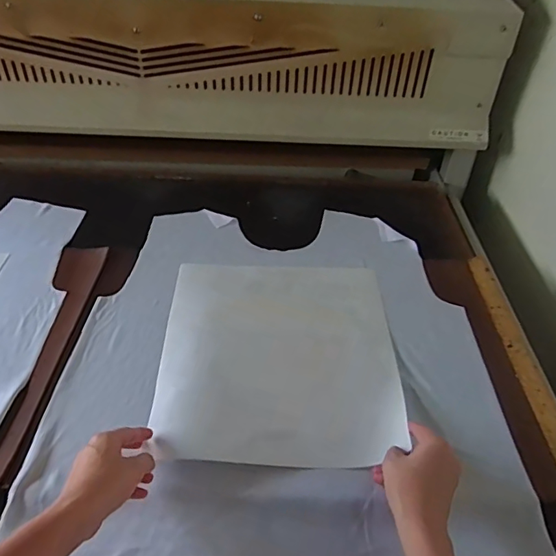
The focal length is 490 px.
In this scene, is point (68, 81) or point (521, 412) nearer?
point (521, 412)

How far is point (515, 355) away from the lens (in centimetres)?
67.7

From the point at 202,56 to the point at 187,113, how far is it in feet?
0.40

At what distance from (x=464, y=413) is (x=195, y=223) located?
1.805 ft

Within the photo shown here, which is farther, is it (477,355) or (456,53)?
(456,53)

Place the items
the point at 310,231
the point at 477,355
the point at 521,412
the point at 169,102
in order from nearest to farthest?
the point at 521,412 < the point at 477,355 < the point at 310,231 < the point at 169,102

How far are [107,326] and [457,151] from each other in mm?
807

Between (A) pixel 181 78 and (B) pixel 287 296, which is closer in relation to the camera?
(B) pixel 287 296

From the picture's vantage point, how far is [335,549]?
0.49 m

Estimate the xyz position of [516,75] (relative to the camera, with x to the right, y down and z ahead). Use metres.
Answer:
(0.481, -0.409, 0.991)

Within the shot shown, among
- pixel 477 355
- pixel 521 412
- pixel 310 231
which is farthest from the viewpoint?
pixel 310 231

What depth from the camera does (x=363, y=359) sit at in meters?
0.66

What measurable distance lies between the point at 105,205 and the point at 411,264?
625mm

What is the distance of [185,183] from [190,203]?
53mm

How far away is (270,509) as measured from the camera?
50.7 cm

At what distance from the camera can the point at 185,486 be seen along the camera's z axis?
0.52 metres

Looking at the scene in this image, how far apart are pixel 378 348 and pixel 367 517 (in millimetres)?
228

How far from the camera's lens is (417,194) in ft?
3.31

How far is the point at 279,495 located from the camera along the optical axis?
51.8cm

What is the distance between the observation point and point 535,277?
0.89 m

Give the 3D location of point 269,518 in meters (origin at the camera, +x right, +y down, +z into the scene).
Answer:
(-0.009, 0.246, 0.501)

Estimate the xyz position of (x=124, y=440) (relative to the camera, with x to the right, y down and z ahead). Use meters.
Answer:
(-0.155, 0.165, 0.496)

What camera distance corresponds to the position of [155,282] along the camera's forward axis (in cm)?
77.3
